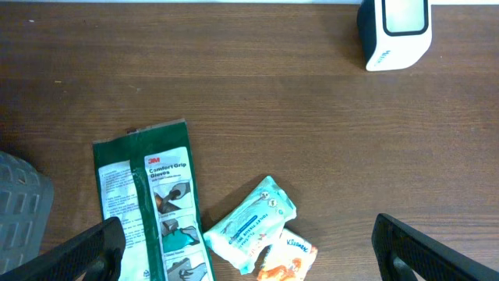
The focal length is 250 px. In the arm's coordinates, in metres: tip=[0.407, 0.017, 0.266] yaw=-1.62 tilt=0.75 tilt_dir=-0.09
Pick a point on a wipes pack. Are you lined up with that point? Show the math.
Wipes pack: pixel (248, 229)
Where the gripper would land, going straight down: (240, 220)
Gap right in the image ≈ 0.010 m
Gap up in the image ≈ -0.011 m
Image right, in the arm's axes = (cos(yaw), sin(yaw)) = (cos(-1.62), sin(-1.62)) = (-0.049, -0.999)
Image up, in the arm's axes = (-sin(yaw), cos(yaw)) = (0.999, -0.049)
Move = gap right * image right + gap up * image up = 0.010 * (-0.049, -0.999) + (-0.011) * (0.999, -0.049) = (-0.011, -0.009) m
Goal = tip + move = (0.407, 0.017) + (-0.011, -0.009) = (0.396, 0.008) m
Length of the move = sqrt((-0.011)^2 + (-0.009)^2) = 0.014 m
Lined up (within 0.02 m)? 0.014 < 0.02, so yes
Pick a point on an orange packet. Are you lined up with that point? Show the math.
Orange packet: pixel (291, 254)
Where the gripper would land, going straight down: (240, 220)
Gap right in the image ≈ 0.067 m
Gap up in the image ≈ -0.041 m
Image right, in the arm's axes = (cos(yaw), sin(yaw)) = (cos(-1.62), sin(-1.62)) = (-0.049, -0.999)
Image up, in the arm's axes = (-sin(yaw), cos(yaw)) = (0.999, -0.049)
Move = gap right * image right + gap up * image up = 0.067 * (-0.049, -0.999) + (-0.041) * (0.999, -0.049) = (-0.044, -0.065) m
Goal = tip + move = (0.407, 0.017) + (-0.044, -0.065) = (0.363, -0.048) m
Length of the move = sqrt((-0.044)^2 + (-0.065)^2) = 0.078 m
Lined up (within 0.02 m)? 0.078 >= 0.02, so no
